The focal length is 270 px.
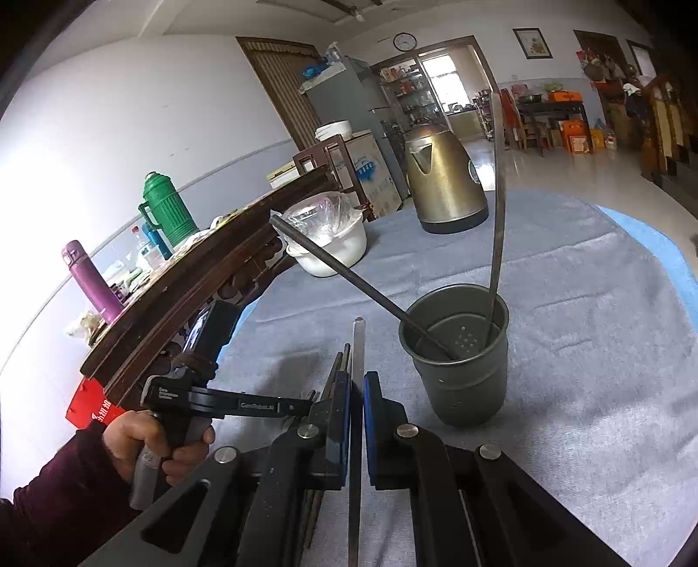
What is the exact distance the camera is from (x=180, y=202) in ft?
2.478

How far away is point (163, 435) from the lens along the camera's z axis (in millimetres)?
150

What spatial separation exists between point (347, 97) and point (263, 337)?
9.039 ft

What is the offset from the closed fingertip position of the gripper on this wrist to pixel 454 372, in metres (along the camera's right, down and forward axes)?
(0.062, 0.004, 0.026)

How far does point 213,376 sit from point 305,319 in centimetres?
26.9

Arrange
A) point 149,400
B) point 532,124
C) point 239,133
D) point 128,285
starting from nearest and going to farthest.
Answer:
point 149,400, point 128,285, point 239,133, point 532,124

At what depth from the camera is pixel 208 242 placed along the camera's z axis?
53.6 centimetres

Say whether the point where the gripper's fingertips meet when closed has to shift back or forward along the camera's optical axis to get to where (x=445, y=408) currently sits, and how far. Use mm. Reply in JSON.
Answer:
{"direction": "forward", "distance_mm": 61}

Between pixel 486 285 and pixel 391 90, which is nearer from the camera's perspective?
pixel 486 285

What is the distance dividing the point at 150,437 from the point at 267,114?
8.445 feet

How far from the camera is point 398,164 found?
2.506m

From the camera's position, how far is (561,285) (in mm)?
260

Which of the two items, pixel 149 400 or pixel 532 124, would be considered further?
pixel 532 124

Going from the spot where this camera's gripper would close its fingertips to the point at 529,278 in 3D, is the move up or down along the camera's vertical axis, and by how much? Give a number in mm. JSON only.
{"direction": "up", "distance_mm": 73}

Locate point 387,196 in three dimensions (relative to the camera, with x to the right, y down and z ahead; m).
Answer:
(0.313, -0.983, 2.249)

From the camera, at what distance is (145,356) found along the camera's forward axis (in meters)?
0.409

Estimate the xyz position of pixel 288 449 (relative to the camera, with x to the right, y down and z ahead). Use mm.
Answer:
(-19, 42, 70)

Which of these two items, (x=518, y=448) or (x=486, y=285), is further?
(x=486, y=285)

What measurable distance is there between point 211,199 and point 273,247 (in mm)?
1174

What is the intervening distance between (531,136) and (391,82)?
7.471 ft

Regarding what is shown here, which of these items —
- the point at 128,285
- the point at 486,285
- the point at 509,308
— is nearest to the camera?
the point at 509,308

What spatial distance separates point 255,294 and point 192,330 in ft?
1.558

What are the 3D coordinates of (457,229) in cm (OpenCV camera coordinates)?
(19.8, -14.7, 46.6)

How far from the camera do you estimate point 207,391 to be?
0.174 metres

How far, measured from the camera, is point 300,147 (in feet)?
7.283

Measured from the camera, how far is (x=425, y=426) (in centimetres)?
22.0

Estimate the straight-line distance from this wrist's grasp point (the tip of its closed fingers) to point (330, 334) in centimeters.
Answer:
26.7
